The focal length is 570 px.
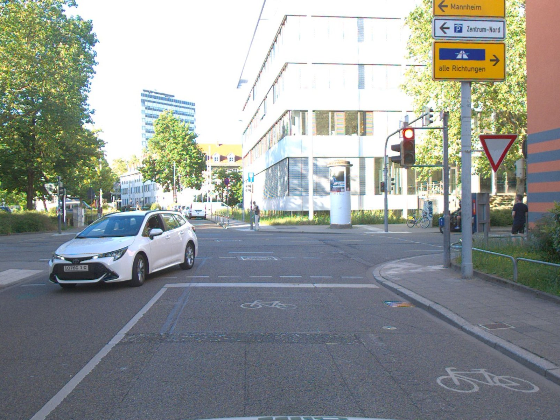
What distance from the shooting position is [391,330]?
7.33 meters

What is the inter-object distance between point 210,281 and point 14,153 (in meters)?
39.4

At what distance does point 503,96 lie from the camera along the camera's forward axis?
33.0m

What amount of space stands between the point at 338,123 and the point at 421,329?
4136 centimetres

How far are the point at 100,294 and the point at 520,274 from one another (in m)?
7.65

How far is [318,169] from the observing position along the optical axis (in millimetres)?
47489

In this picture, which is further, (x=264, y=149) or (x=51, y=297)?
(x=264, y=149)

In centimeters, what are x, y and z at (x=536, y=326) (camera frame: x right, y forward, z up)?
(322, 716, -139)

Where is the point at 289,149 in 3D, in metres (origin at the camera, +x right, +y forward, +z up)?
(0.83, 46.99, 4.81)

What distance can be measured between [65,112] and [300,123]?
2090 centimetres

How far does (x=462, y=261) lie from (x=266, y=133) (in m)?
50.1

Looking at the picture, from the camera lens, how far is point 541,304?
8.48 meters

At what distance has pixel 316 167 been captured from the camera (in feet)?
156

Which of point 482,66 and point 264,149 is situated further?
point 264,149

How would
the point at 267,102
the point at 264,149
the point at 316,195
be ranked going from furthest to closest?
the point at 264,149
the point at 267,102
the point at 316,195

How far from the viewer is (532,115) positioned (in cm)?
1720

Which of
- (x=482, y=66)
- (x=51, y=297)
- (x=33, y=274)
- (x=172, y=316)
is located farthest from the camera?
(x=33, y=274)

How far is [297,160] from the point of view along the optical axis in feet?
155

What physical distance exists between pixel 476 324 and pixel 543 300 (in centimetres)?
189

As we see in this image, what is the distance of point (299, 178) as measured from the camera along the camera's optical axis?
4727cm

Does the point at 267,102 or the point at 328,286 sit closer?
the point at 328,286

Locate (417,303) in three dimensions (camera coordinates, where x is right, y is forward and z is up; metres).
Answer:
(2.33, 9.63, -1.51)

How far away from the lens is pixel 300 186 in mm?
47266
